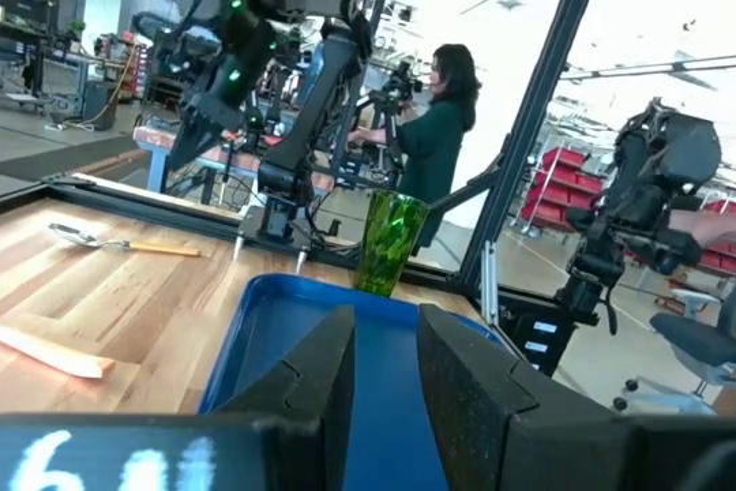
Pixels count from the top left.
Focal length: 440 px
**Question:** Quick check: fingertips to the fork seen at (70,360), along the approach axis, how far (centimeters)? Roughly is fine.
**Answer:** 21 cm

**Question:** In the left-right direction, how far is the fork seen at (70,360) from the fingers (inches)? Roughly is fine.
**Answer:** 9 in left

